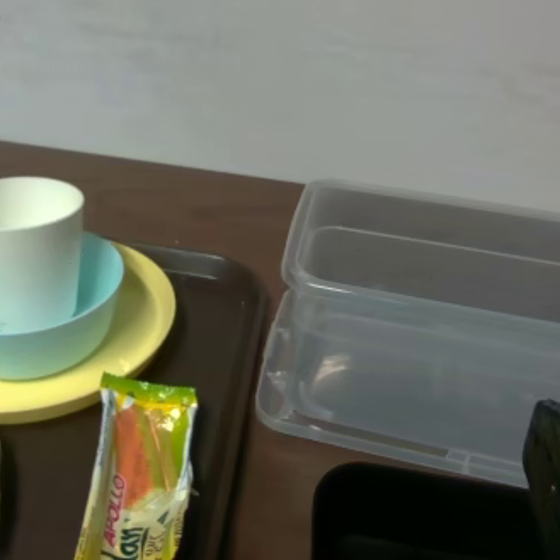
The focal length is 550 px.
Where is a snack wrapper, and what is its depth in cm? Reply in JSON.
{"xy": [142, 475], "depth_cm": 25.7}
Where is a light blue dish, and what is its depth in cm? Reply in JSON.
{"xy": [33, 354], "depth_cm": 30.1}
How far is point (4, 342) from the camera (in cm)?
29.4
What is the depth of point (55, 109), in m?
0.619
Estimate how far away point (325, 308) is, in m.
0.263
